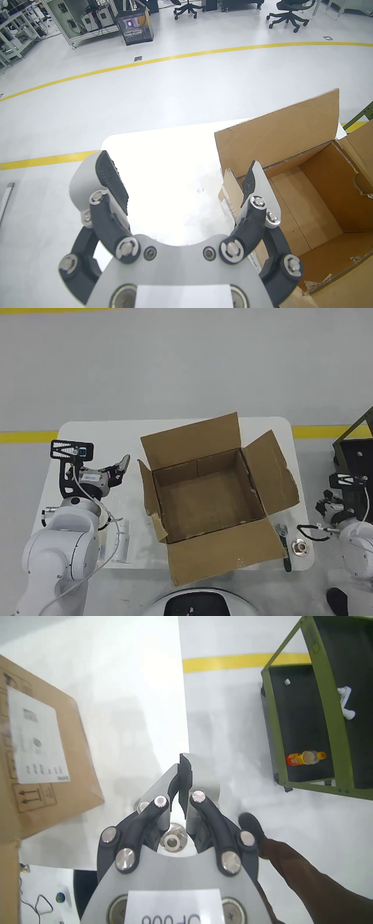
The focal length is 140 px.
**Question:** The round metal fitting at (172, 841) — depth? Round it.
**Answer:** 0.27 m

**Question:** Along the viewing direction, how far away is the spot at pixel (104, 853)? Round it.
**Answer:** 0.06 m

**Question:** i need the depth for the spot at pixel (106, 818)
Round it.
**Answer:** 0.29 m

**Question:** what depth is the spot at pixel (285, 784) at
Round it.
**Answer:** 0.71 m

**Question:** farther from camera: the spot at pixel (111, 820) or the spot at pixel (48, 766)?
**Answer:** the spot at pixel (111, 820)

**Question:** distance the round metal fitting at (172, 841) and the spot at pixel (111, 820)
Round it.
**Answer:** 0.13 m

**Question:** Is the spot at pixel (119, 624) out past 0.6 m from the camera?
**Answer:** no

